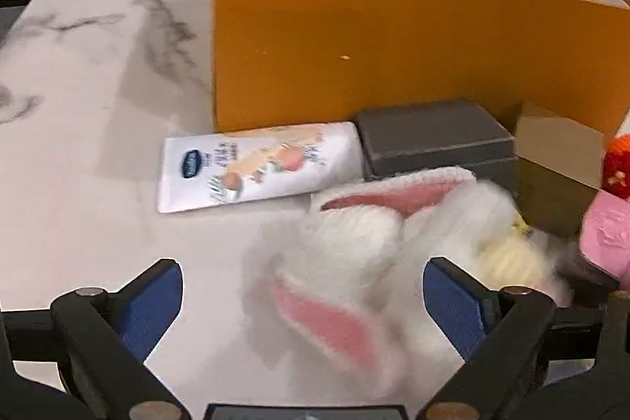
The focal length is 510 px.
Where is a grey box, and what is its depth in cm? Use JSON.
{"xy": [433, 139], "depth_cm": 24.4}
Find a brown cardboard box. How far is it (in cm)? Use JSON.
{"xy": [556, 167], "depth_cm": 25.1}
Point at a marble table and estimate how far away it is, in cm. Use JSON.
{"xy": [34, 127], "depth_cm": 30.3}
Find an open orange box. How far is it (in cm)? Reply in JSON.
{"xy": [428, 46], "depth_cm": 26.5}
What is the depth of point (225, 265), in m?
0.243
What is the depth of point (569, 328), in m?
0.085
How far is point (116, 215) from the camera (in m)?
0.259
